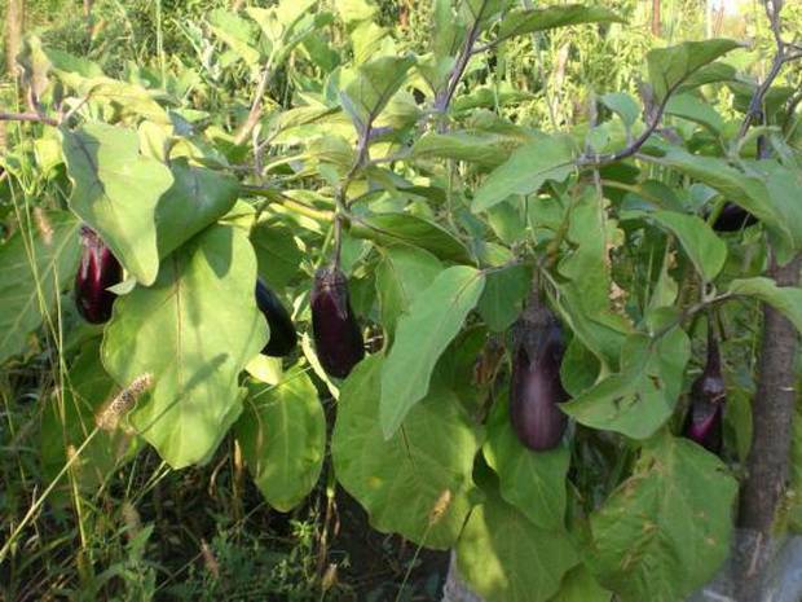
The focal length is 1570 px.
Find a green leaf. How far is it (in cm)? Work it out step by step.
Location: (190, 342)
Edge pixels: (164, 458), (216, 225)
Size in pixels = √((216 - 164)² + (458 - 225)²) = 239 px
Actual size ≈ 22.6 cm
Depth = focal length · actual size / size in pixels = 1570 · 22.6 / 239 = 148.5 cm
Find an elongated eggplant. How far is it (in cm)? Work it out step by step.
Location: (538, 381)
Edge pixels: (537, 449), (538, 304)
Size in pixels = √((538 - 537)² + (449 - 304)²) = 145 px
Actual size ≈ 14.5 cm
Depth = focal length · actual size / size in pixels = 1570 · 14.5 / 145 = 157.0 cm
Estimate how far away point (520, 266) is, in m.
1.564
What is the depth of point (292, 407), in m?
1.841
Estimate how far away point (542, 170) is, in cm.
142.3
